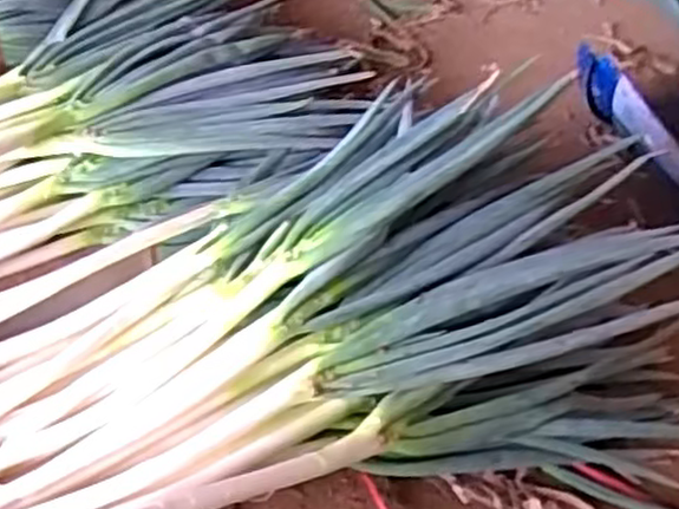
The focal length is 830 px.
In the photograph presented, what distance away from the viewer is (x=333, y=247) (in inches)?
34.27

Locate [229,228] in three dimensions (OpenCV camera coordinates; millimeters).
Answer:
(-129, -30, 958)

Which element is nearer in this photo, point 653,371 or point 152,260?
point 152,260

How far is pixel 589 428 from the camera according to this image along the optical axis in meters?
0.913

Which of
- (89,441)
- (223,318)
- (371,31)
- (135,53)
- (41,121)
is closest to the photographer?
(89,441)

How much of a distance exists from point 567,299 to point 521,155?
26.6 centimetres

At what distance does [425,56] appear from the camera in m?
1.705

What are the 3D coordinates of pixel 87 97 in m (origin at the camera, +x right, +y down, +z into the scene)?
(-0.360, -0.227, 1.146)

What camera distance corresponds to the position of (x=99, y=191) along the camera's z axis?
1.096m

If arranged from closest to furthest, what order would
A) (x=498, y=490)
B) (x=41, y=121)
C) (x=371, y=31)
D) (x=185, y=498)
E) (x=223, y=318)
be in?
(x=185, y=498), (x=223, y=318), (x=498, y=490), (x=41, y=121), (x=371, y=31)

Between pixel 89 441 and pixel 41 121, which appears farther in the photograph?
pixel 41 121

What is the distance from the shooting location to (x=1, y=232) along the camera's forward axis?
3.493 ft

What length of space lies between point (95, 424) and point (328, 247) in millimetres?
297

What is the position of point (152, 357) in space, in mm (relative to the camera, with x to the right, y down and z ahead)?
(-191, 105, 832)

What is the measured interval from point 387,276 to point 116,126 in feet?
1.525

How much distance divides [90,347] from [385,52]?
1051 mm

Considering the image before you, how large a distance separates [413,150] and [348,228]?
139mm

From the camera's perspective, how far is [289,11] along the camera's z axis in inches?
66.23

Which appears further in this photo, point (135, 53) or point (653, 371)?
point (135, 53)

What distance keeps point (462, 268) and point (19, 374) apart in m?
0.487

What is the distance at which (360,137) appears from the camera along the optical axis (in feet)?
3.439

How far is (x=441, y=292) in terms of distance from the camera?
0.883 metres

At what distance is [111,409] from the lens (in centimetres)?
78.2
